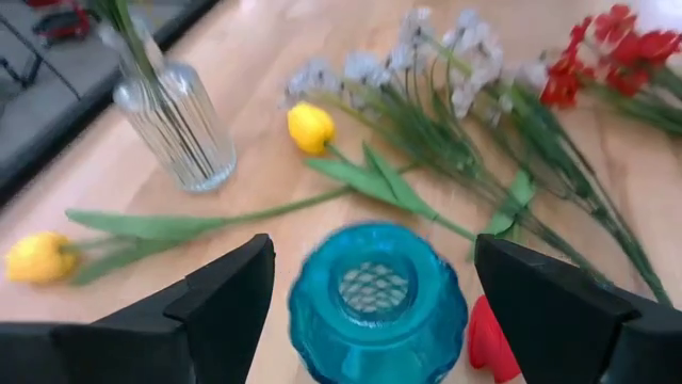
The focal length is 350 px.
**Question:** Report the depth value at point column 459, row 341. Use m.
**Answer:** About 0.095 m.

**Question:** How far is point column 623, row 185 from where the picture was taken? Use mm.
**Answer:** Roughly 255 mm from the viewpoint.

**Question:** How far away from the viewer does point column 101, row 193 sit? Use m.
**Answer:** 0.308 m from the camera.

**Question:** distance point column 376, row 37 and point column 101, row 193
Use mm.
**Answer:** It comes to 342 mm.

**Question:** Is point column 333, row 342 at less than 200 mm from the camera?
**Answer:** Yes.

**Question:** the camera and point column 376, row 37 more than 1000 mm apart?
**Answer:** No.

